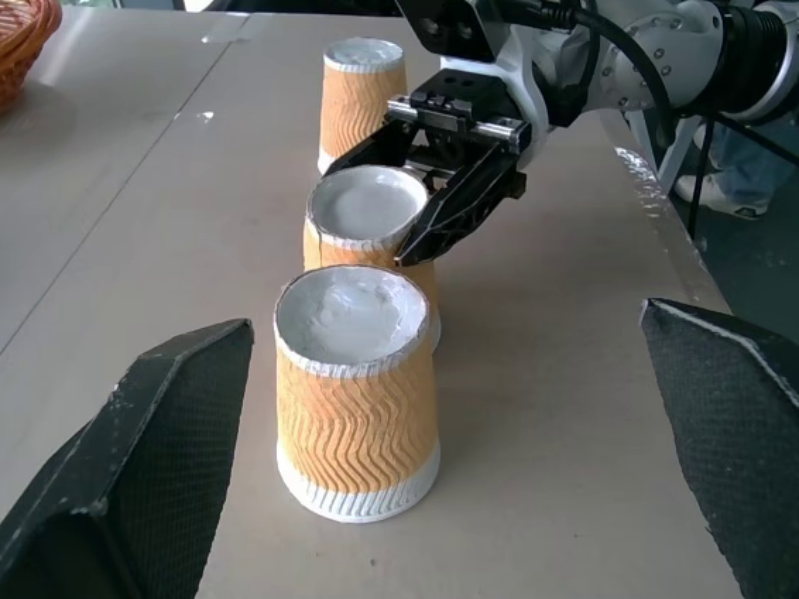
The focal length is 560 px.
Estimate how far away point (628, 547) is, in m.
0.21
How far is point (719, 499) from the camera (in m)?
0.08
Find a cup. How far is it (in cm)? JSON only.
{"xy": [357, 407], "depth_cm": 18.7}
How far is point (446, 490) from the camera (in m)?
0.23
